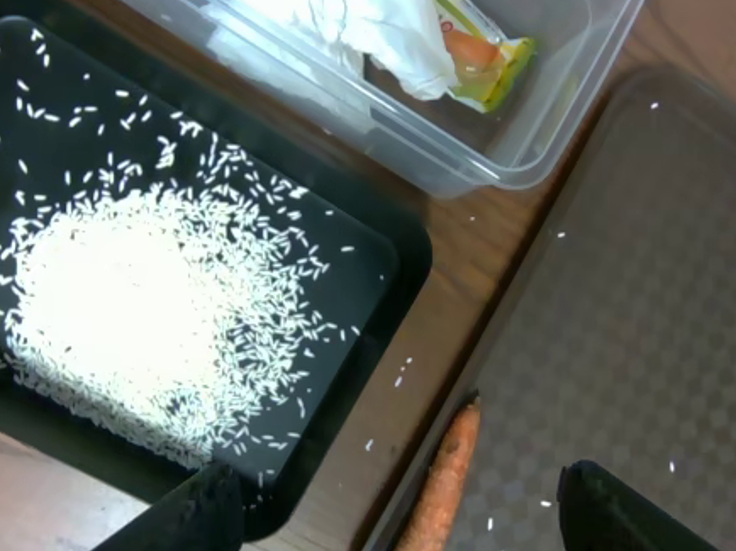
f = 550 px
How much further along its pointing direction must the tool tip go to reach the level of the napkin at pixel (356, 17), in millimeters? 257 mm
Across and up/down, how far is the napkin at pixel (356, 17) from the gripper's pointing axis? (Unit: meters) left by 0.021 m, up by 0.077 m
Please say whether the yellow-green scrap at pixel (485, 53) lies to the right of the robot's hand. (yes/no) yes
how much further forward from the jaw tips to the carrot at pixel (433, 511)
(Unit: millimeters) 149 mm
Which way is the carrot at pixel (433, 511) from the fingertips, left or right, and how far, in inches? right by 0.8 in
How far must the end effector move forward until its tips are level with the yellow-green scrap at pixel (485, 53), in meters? 0.286 m
